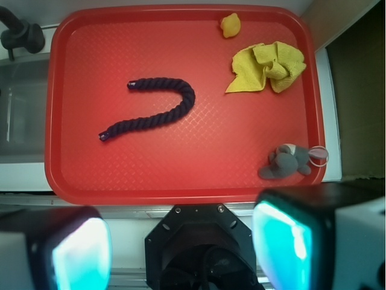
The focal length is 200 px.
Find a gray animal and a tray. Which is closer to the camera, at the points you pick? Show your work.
Gray animal: at (287, 162), depth ≈ 25.0 cm
Tray: at (180, 163), depth ≈ 29.4 cm
Compare the depths: 25.0 < 29.4
Closer to the camera: gray animal
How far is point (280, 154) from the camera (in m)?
0.254
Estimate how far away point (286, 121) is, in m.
0.304
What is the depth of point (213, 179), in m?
0.295
